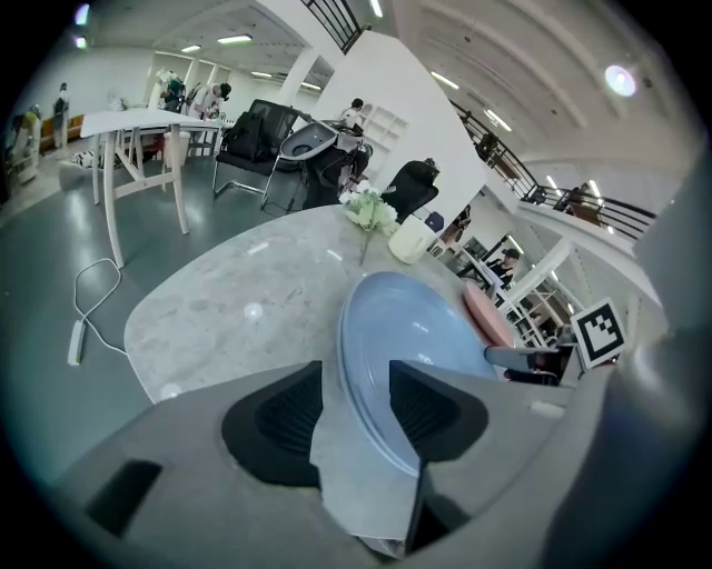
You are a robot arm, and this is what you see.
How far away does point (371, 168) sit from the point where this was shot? Close to 2.85 metres.
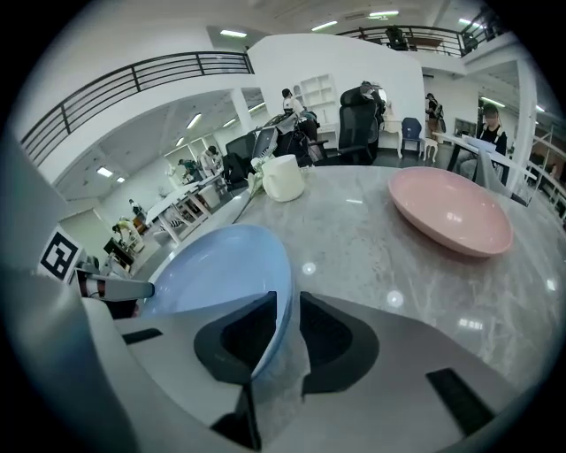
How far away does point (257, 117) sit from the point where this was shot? Close to 4.02 metres.
